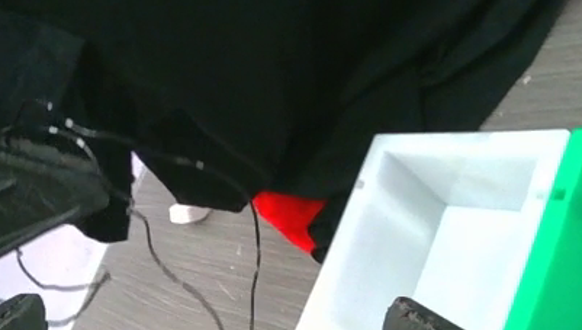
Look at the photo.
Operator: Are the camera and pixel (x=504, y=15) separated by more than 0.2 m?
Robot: Yes
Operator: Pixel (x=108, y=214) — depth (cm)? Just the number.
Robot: 31.2
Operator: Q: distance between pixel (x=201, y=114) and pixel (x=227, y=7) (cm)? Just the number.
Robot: 6.0
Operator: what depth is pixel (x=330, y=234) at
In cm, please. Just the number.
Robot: 46.7
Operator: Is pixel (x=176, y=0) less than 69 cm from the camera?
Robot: Yes
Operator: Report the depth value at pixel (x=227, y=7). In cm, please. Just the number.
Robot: 35.7
